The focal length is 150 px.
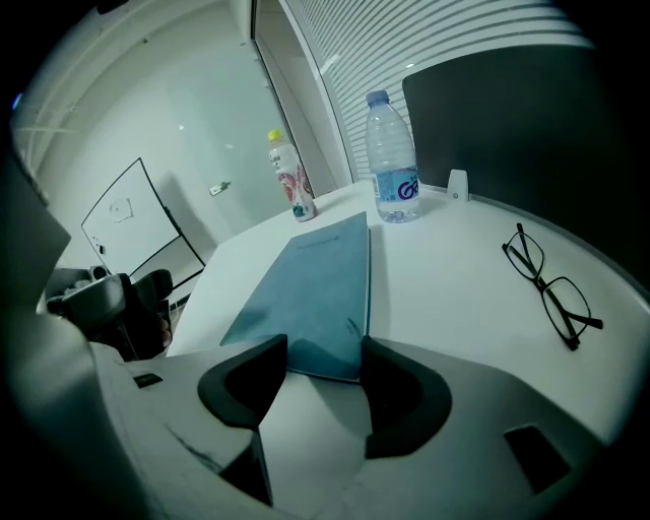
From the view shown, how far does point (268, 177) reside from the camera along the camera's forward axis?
1302 mm

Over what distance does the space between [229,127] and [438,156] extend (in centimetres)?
161.0

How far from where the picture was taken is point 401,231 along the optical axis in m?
0.210

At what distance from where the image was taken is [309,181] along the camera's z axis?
1420mm

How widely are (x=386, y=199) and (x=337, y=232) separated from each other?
100 mm

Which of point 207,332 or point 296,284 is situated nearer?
point 296,284

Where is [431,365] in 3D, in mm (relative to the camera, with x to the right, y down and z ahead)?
(69, 71, 77)

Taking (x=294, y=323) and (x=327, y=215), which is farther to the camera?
(x=327, y=215)

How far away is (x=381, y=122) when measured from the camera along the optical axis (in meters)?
0.158

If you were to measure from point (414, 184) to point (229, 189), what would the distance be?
155.5 cm

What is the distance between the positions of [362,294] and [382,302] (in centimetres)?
3.4

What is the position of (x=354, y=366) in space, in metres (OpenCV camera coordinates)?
(0.020, 0.075, 0.093)

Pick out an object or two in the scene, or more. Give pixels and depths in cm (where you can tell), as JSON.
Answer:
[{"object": "water bottle", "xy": [391, 163]}, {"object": "dark screen", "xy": [508, 122]}, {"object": "pink-labelled drink bottle", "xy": [289, 177], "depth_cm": 30.5}, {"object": "notebook", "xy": [315, 289], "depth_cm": 12.8}]

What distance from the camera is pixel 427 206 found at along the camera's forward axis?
244 mm

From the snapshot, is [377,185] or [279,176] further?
[279,176]

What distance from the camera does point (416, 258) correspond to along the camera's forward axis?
159mm

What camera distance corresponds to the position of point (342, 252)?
146mm

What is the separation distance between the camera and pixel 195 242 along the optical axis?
1477mm
